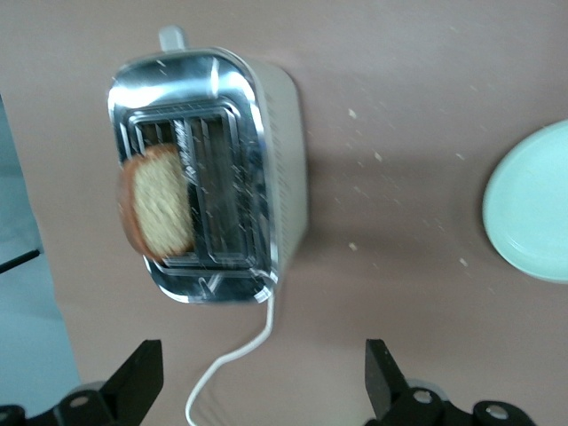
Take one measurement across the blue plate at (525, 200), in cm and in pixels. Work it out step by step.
Real size ≈ 16.9 cm
Edges: (525, 139), (525, 272)
Size in the image = 272 - 139 = 133 px
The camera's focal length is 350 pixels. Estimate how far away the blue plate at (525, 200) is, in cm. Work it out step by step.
Depth = focal length · real size / size in the image = 350 · 16.9 / 133 = 44.5 cm
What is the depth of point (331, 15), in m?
0.409
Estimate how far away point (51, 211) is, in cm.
61.2
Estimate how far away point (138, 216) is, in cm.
30.2
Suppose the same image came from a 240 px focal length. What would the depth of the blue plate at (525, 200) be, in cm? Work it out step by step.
Depth = focal length · real size / size in the image = 240 · 16.9 / 133 = 30.5 cm
